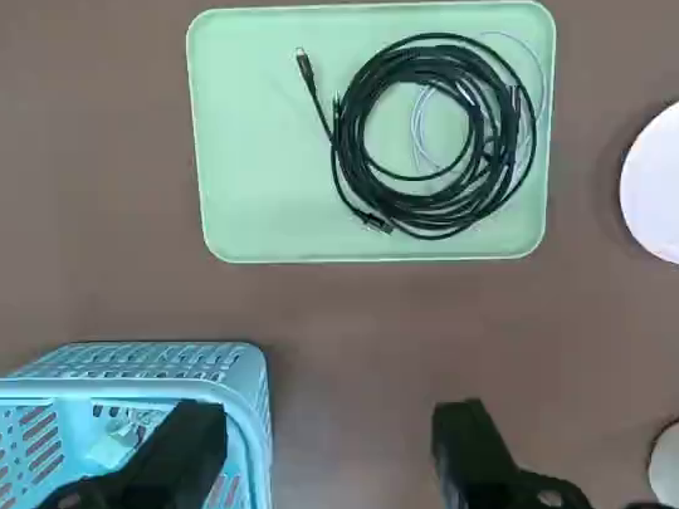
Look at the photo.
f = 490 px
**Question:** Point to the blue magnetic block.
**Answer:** Not in view.

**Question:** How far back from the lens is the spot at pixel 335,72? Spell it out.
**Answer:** Twenty inches.

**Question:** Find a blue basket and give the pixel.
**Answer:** 146,356

